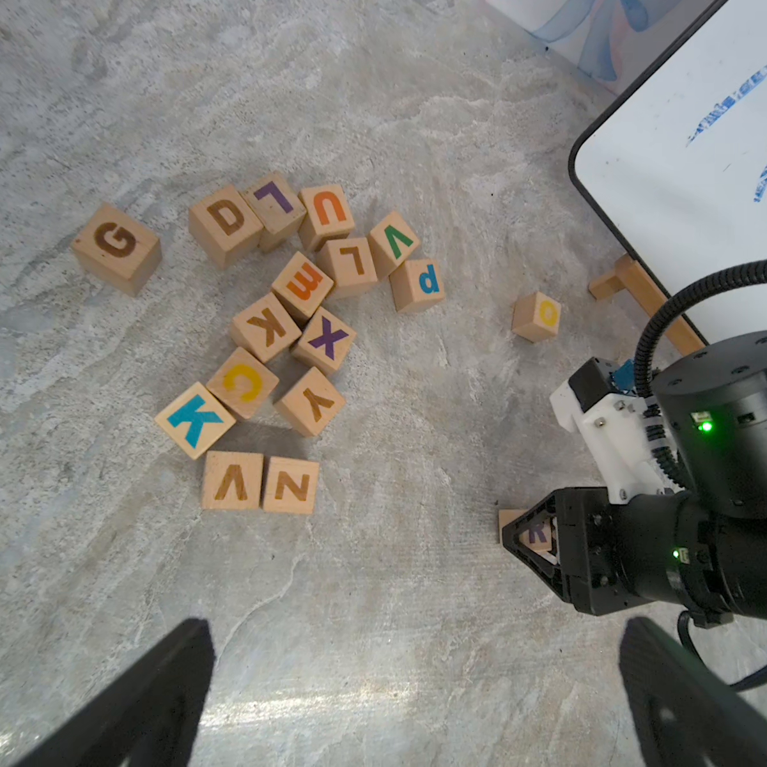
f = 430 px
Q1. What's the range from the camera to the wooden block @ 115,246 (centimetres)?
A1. The wooden block @ 115,246 lies at roughly 22.7 centimetres from the camera.

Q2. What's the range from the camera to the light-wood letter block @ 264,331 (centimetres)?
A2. The light-wood letter block @ 264,331 lies at roughly 25.7 centimetres from the camera.

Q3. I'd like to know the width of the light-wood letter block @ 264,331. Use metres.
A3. The width of the light-wood letter block @ 264,331 is 0.033 metres.

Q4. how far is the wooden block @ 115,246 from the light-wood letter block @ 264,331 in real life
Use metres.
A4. The straight-line distance between the light-wood letter block @ 264,331 and the wooden block @ 115,246 is 0.084 metres.

